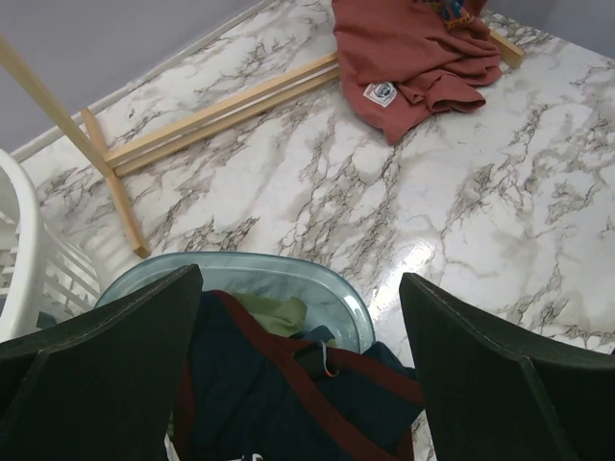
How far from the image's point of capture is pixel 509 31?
0.61 metres

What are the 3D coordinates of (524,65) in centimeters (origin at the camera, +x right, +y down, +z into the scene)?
(32.8, -25.9, 57.0)

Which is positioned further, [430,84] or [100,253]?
[430,84]

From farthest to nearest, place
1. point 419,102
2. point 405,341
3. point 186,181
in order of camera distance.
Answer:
point 419,102 > point 186,181 > point 405,341

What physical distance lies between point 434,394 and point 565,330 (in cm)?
35.4

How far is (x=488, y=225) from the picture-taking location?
1.443ft

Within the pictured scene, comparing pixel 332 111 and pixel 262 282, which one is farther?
pixel 332 111

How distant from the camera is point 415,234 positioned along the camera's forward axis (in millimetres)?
440

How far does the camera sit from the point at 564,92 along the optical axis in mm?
536

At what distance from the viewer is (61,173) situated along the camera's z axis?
518mm

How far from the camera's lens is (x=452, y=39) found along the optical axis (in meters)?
0.52

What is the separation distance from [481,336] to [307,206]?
392 millimetres

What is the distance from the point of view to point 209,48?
0.64 metres

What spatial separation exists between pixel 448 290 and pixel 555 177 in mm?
216

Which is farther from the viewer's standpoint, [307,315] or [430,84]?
[430,84]

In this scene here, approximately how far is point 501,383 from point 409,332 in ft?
0.22

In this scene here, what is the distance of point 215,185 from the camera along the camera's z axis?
1.613ft

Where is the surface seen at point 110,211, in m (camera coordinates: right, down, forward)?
(-0.256, -0.030, 0.481)

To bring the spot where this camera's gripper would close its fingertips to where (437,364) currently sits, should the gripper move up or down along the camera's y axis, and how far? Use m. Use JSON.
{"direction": "down", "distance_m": 0.017}

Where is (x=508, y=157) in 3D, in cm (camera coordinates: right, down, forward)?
(25.9, -10.2, 48.7)

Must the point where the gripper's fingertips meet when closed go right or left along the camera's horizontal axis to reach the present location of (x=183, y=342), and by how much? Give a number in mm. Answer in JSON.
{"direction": "left", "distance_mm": 40}

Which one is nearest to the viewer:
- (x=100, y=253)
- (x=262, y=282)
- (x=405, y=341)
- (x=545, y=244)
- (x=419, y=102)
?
(x=262, y=282)

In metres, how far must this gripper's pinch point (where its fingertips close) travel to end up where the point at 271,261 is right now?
0.20

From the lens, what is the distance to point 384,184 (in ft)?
1.56

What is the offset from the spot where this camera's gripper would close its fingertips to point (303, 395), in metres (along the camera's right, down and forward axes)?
(0.001, 0.106, 0.143)

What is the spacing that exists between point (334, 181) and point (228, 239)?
0.15 metres

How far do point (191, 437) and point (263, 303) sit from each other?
12.8 centimetres
